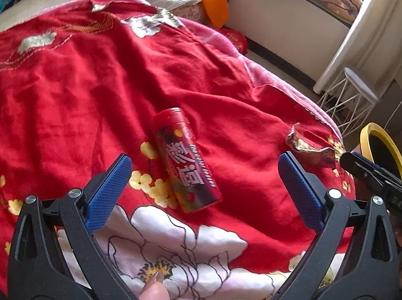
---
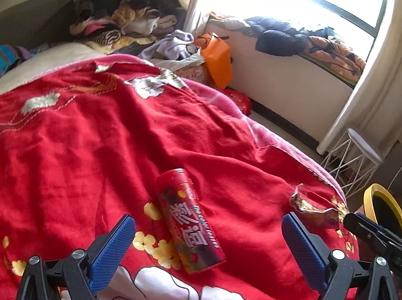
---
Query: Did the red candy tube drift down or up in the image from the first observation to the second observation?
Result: Down.
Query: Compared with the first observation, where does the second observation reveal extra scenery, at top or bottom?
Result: Top.
